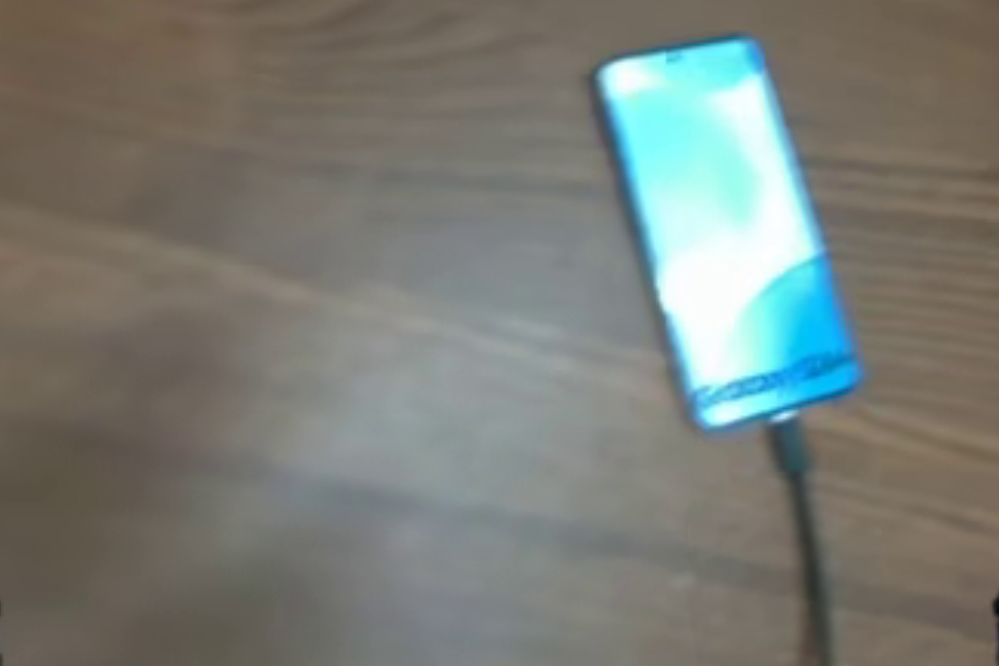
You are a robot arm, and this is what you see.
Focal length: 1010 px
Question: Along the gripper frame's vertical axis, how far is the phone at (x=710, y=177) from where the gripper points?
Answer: 3.4 in down

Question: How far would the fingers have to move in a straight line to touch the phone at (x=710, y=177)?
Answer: approximately 13.4 in

